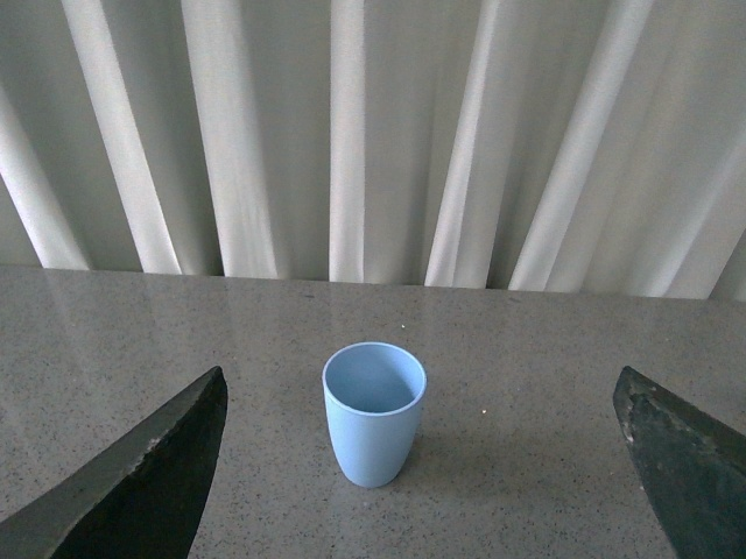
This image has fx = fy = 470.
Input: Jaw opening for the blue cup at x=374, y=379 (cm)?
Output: 6.6
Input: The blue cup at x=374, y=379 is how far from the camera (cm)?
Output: 39.0
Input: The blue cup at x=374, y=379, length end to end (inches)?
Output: 4.5
